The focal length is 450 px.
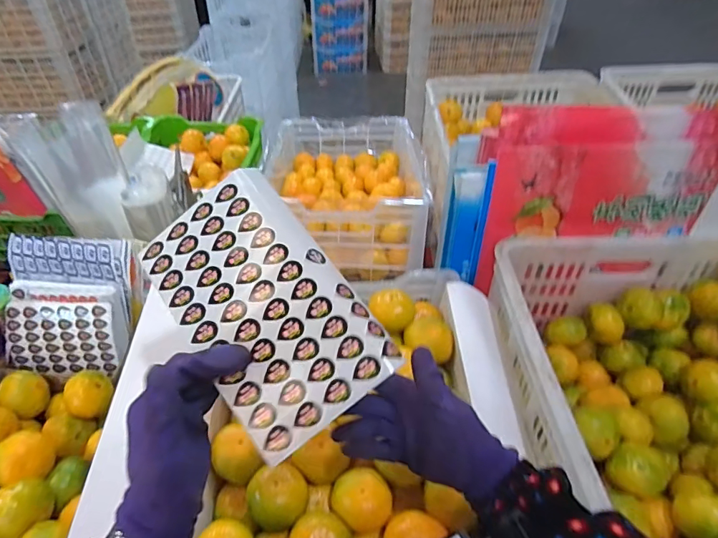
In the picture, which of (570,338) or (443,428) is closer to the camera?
(443,428)

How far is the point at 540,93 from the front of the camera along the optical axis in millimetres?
1268

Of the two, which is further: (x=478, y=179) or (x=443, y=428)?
(x=478, y=179)

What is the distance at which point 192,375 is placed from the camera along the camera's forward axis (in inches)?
12.53

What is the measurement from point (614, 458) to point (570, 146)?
41.8 cm

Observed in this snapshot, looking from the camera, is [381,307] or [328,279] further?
[381,307]

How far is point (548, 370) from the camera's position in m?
0.545

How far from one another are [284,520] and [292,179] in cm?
81.5

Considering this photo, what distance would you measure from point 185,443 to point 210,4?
240.7 centimetres

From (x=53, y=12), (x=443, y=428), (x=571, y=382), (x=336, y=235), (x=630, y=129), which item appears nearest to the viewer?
(x=443, y=428)

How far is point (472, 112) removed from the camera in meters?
1.269

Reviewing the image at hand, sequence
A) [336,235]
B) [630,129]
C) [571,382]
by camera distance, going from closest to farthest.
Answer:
[630,129] → [571,382] → [336,235]

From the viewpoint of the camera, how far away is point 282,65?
7.769 feet

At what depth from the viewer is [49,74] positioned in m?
2.107

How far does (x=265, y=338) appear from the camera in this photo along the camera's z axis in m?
0.348

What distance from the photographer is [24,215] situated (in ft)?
2.952

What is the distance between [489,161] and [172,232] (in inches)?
18.49

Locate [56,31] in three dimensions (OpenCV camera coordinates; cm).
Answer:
(-145.1, -113.9, 201.3)

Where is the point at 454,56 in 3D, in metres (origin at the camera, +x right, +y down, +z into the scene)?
(0.446, -1.014, 2.198)

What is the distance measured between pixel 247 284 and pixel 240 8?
2.483 metres

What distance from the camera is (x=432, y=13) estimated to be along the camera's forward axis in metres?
2.043

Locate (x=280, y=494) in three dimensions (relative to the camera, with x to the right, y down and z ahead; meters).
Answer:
(-0.087, 0.246, 0.483)

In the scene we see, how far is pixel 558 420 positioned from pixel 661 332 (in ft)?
1.321
